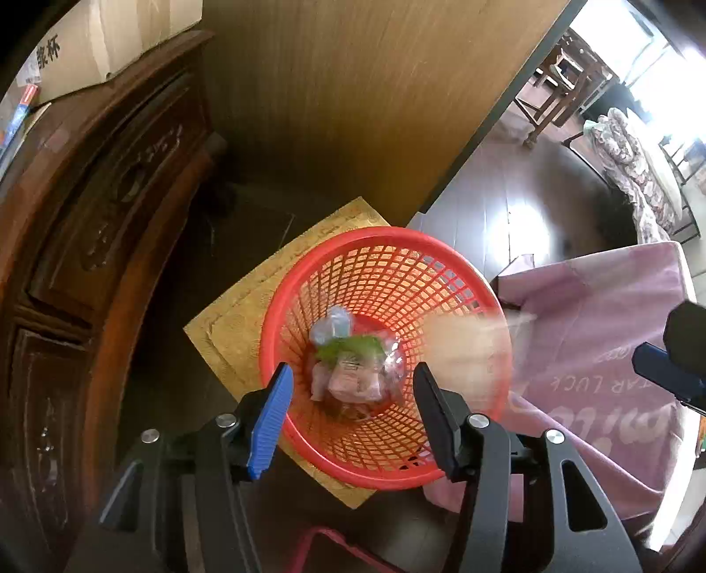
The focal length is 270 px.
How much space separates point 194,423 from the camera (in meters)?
0.433

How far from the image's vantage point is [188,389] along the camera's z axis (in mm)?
449

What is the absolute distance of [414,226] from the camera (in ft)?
2.180

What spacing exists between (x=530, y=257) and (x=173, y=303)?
37.97 inches

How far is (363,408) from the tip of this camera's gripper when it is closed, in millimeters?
209

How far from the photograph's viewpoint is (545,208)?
0.839 m

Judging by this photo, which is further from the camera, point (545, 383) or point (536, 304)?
point (536, 304)

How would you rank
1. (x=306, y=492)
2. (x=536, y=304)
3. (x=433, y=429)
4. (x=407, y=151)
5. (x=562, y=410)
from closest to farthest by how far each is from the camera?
(x=433, y=429) < (x=562, y=410) < (x=407, y=151) < (x=306, y=492) < (x=536, y=304)

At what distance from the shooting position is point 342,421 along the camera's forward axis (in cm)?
30.3

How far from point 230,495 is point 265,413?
0.036 m

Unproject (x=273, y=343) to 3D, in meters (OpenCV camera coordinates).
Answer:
(-0.055, 0.030, 0.181)

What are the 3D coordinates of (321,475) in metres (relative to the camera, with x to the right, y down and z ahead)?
(-0.044, 0.241, 0.315)

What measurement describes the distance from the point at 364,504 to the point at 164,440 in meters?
0.569

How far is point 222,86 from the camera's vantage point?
310 mm

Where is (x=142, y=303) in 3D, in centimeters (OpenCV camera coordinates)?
(-30.5, 0.5, 30.5)

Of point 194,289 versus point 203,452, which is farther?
point 194,289

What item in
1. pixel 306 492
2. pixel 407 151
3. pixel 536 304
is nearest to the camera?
pixel 407 151

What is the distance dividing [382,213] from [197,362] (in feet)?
1.639

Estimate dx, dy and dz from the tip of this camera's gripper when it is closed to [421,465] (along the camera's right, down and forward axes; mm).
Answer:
(55, 99, 55)

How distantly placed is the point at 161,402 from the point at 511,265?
927mm

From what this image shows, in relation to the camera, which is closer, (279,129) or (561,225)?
(279,129)

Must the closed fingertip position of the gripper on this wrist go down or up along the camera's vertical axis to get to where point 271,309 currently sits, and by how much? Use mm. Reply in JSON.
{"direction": "up", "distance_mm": 28}

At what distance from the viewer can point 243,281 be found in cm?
36.1

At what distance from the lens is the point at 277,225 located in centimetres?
56.9

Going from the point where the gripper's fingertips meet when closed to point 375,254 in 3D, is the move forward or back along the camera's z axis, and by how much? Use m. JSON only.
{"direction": "forward", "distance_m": 0.127}

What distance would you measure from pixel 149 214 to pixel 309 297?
0.258 metres

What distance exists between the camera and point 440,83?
0.263m
